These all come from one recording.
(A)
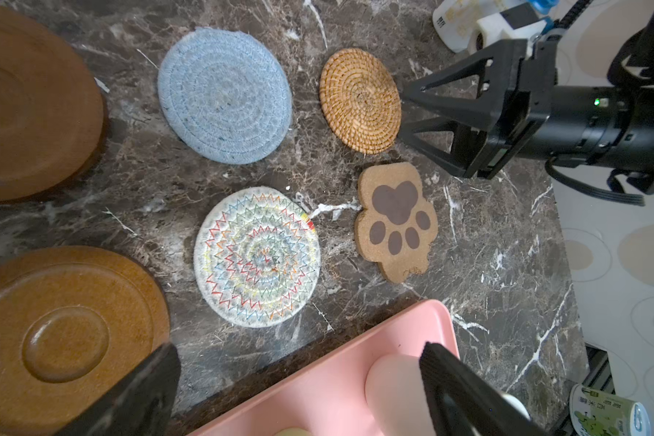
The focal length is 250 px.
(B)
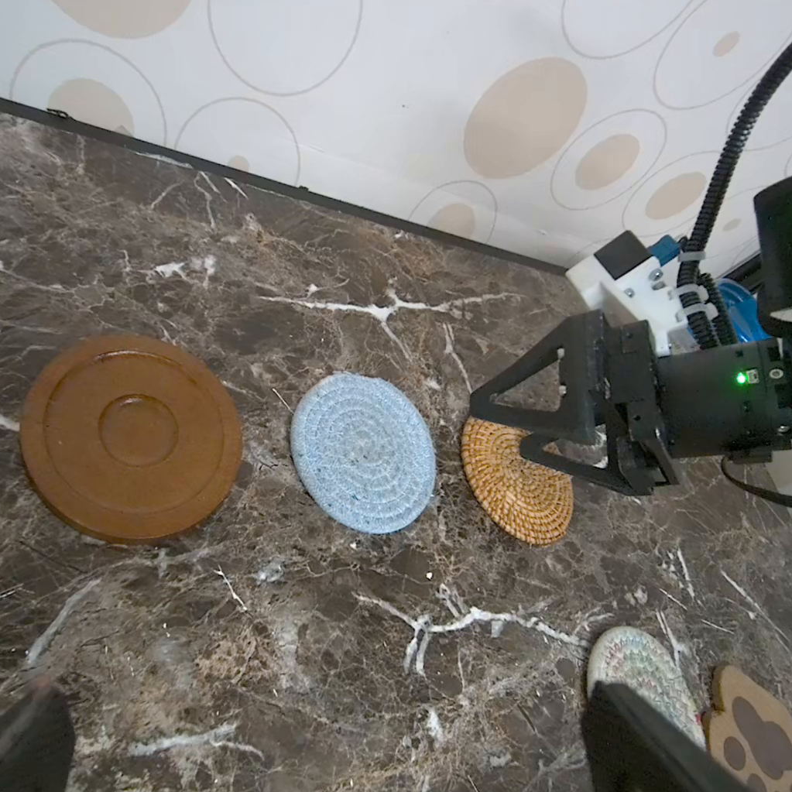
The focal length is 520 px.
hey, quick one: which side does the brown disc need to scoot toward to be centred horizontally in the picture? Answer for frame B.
Left.
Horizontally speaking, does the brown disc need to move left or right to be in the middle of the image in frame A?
Right.
